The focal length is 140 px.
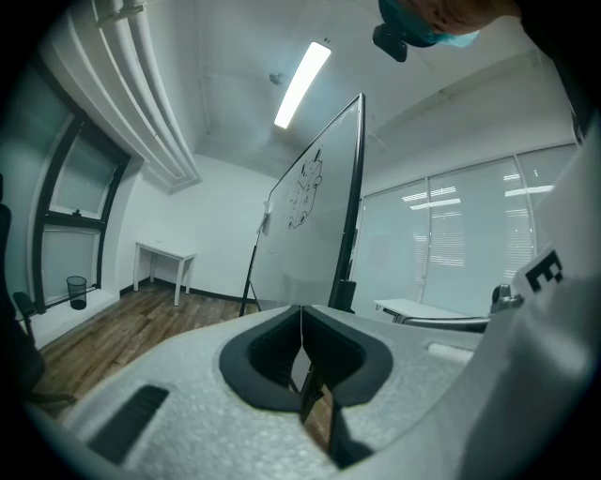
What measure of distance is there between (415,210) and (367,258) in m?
0.956

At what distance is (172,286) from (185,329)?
1277 millimetres

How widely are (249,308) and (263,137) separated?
3421mm

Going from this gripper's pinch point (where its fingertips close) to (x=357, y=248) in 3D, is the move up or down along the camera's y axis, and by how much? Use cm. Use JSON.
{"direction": "down", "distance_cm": 13.0}

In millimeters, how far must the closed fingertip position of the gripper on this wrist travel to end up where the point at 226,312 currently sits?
2401

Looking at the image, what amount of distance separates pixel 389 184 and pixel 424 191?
2.040ft

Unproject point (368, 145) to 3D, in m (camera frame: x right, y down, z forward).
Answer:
(1.405, -1.909, 2.468)

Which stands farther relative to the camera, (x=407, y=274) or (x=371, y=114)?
(x=371, y=114)

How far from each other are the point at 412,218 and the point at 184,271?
3608 millimetres

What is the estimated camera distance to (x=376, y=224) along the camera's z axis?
6.681ft

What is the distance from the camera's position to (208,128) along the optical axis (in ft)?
7.017

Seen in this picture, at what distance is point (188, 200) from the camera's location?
2.083m

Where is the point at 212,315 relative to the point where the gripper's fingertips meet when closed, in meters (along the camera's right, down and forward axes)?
(-1.256, 1.055, 1.569)

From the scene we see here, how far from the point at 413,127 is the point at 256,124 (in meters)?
2.808

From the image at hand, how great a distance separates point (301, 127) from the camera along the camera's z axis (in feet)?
7.441

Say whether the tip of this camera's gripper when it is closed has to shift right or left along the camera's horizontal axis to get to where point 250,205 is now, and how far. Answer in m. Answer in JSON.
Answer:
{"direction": "left", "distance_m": 0.941}

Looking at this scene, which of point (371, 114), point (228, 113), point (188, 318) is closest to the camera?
point (188, 318)

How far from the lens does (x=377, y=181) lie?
2214mm

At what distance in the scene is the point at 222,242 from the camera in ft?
7.589

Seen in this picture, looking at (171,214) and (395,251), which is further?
(171,214)

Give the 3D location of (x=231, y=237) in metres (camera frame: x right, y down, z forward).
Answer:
(-1.229, -0.002, 2.378)

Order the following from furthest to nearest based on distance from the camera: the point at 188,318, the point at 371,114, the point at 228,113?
the point at 228,113 > the point at 371,114 > the point at 188,318

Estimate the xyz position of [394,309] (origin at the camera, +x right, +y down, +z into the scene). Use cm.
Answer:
(73.3, 56.3, 91.5)

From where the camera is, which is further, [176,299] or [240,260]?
[240,260]

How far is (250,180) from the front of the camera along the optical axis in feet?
8.277

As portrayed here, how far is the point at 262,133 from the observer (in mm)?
2501

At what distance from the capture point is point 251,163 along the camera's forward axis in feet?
8.549
